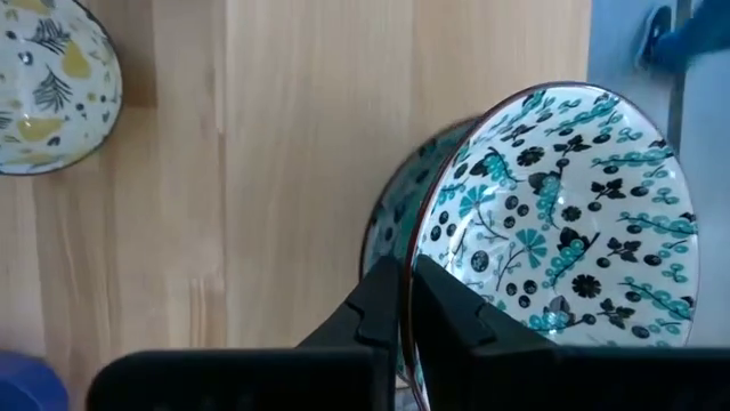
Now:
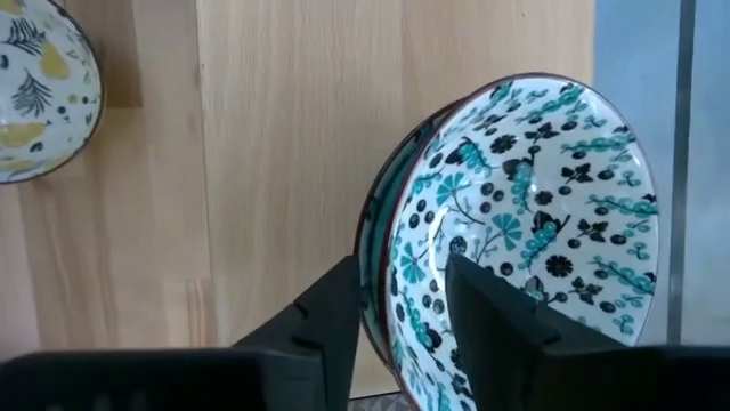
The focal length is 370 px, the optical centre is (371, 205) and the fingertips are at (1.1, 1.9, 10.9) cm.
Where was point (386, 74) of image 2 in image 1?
[394, 84]
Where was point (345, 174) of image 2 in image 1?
[352, 183]
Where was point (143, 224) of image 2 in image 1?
[151, 220]
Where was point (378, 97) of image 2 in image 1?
[386, 107]
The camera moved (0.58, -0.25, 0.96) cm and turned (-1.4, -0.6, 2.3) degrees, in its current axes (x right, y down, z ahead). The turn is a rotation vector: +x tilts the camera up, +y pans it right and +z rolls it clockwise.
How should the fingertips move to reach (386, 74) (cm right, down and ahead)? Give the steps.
In image 1: (394, 84)
Lens distortion: small
Without the rotation = (394, 84) rotated by (1.4, 0.6, -2.3) degrees = (393, 73)
Disparity in x = 393 − 386 = 7 px, too small to triangulate
Depth by eye ≈ 17.9 cm
Right of the camera = (x − centre x) × depth ÷ focal length = (386 − 371) × 17.9 ÷ 370 = 0.7 cm
Down from the camera = (y − centre y) × depth ÷ focal length = (74 − 205) × 17.9 ÷ 370 = -6.3 cm
From the fingertips = (right, down, depth) − fingertips = (0.7, -6.3, 17.9) − (1.1, 1.9, 10.9) = (-0.4, -8.2, 7.0) cm
Between the fingers? no
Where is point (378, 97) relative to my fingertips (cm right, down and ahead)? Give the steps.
In image 1: (386, 107)
Lens distortion: small
Without the rotation = (386, 107) rotated by (1.4, 0.6, -2.3) degrees = (386, 97)
Disparity in x = 386 − 378 = 8 px, too small to triangulate
Depth by eye ≈ 17.9 cm
Right of the camera = (x − centre x) × depth ÷ focal length = (378 − 371) × 17.9 ÷ 370 = 0.3 cm
Down from the camera = (y − centre y) × depth ÷ focal length = (97 − 205) × 17.9 ÷ 370 = -5.2 cm
From the fingertips = (right, down, depth) − fingertips = (0.3, -5.2, 17.9) − (1.1, 1.9, 10.9) = (-0.8, -7.1, 7.0) cm
Between the fingers? no
